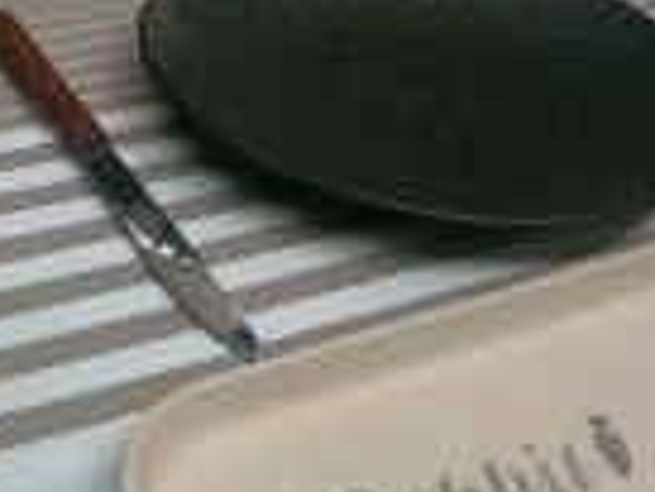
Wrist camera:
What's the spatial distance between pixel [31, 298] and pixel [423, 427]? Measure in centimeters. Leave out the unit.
11.2
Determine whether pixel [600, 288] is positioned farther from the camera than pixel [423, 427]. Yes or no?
Yes.
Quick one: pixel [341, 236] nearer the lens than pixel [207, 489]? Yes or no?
No.
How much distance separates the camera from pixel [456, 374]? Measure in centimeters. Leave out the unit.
29.1
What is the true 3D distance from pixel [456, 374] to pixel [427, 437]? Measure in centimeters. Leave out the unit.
2.5
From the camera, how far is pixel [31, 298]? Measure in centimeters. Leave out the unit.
28.6
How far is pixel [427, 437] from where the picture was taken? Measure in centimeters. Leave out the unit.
27.2
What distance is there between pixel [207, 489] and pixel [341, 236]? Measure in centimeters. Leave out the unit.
11.1
